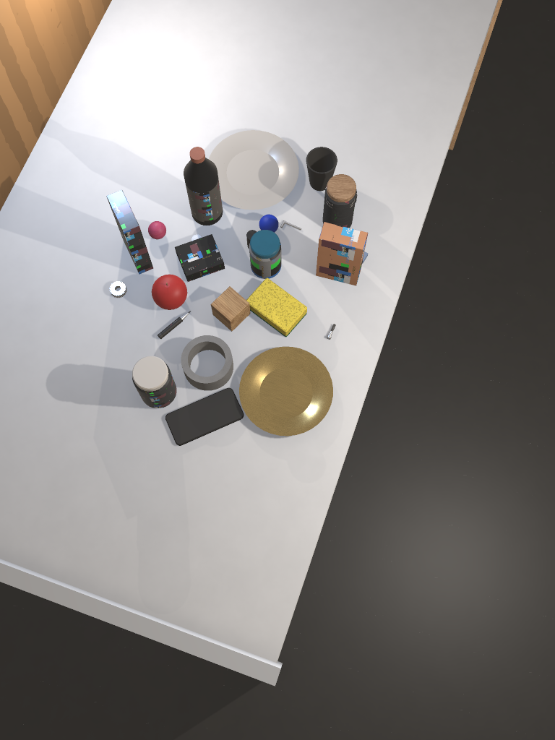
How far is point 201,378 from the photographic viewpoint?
1.637 meters

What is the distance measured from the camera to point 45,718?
2131mm

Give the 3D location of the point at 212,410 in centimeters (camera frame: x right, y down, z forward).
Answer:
(-13.1, 8.1, 165.6)

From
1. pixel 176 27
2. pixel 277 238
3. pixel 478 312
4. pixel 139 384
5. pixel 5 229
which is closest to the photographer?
pixel 139 384

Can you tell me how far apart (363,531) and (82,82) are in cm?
137.7

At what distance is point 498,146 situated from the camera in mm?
2702

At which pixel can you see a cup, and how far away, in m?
(321, 164), 1.818 m

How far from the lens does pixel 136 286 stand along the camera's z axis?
175.8cm

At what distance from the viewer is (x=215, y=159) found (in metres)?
1.847

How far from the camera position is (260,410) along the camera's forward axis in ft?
5.430

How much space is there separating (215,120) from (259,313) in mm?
510

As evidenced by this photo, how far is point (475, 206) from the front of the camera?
2627mm

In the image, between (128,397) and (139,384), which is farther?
(128,397)

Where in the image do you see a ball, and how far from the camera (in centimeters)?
(269, 222), 176.0 centimeters

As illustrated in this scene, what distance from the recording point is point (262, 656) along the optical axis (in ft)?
4.943

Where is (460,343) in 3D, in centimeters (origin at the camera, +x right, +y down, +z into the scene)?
(55.3, -8.0, 247.1)

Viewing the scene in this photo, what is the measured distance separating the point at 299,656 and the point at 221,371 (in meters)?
0.946

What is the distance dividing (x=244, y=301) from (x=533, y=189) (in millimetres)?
1388

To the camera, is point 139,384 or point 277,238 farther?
point 277,238
